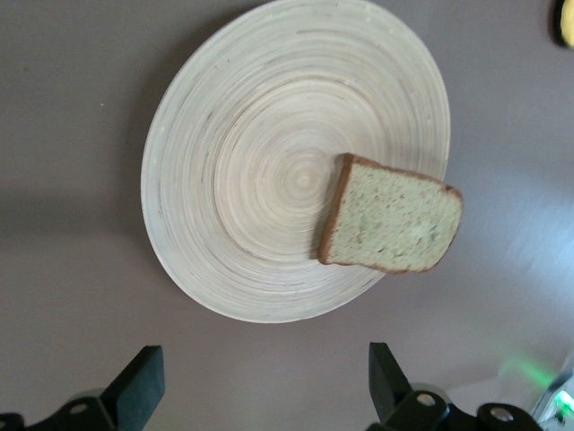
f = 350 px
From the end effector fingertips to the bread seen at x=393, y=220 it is 0.24 meters.
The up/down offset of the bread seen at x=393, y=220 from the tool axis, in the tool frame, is 0.04 meters up.
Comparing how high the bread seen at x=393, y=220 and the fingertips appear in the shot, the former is higher.
